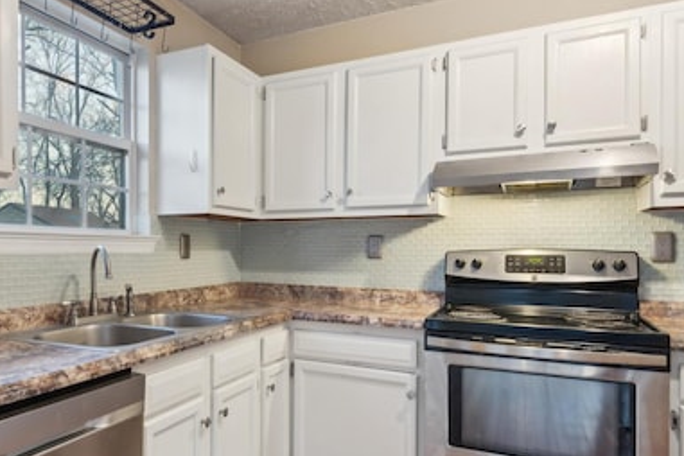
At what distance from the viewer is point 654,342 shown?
196 cm

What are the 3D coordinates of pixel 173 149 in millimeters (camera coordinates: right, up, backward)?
(-819, 377, -2452)

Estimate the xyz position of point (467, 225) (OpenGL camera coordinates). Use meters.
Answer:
(0.60, 0.01, -2.77)

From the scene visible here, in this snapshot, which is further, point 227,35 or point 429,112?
point 227,35

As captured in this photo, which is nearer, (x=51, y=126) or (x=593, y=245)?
(x=51, y=126)

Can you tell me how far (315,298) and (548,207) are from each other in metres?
1.26

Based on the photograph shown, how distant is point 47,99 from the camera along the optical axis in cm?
198

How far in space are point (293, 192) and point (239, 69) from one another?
682mm

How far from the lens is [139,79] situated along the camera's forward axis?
2452mm

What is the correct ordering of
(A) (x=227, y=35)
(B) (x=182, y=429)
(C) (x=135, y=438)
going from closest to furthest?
(C) (x=135, y=438), (B) (x=182, y=429), (A) (x=227, y=35)

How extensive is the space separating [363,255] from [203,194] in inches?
38.9

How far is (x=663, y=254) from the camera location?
8.18 ft

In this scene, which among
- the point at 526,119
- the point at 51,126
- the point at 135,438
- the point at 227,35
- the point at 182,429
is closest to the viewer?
the point at 135,438

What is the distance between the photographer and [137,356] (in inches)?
55.2

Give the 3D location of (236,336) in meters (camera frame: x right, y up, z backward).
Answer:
(-0.42, -0.42, -1.98)

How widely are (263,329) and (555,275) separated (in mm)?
1313

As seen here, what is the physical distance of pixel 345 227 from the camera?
300cm

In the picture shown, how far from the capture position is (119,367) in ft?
4.39

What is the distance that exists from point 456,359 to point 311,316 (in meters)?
0.64

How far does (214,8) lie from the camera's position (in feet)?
9.13

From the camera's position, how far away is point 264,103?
2833 mm

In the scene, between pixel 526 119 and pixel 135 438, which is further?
pixel 526 119

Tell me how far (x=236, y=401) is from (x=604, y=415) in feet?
4.34
